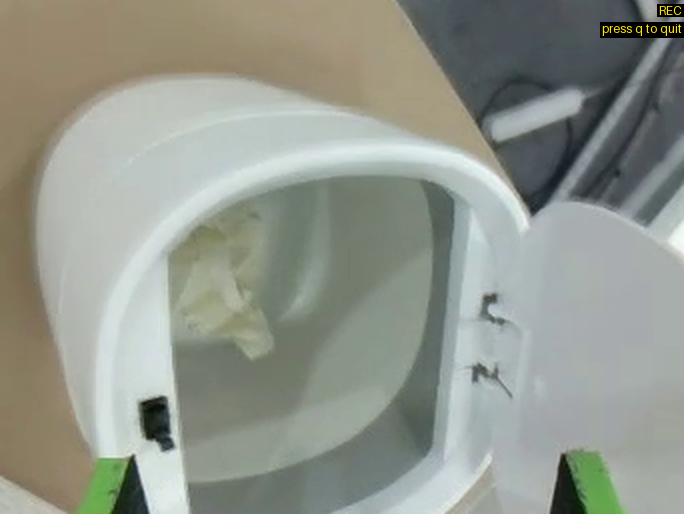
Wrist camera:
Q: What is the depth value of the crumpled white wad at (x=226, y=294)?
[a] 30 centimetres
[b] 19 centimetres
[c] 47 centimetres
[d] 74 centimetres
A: a
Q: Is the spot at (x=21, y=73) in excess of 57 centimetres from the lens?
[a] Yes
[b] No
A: b
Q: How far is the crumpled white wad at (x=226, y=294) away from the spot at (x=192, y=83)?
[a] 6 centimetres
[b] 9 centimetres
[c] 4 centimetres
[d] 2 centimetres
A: b
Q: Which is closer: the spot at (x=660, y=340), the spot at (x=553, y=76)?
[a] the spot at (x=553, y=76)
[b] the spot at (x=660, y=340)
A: b
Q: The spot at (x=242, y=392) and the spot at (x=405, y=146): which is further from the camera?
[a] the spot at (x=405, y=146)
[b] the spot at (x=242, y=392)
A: b
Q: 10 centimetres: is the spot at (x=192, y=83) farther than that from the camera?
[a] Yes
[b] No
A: a
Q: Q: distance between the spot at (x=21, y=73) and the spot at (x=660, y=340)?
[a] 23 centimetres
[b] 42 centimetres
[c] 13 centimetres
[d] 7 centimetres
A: a
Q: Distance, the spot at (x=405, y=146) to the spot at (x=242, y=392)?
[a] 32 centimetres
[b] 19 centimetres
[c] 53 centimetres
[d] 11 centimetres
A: b
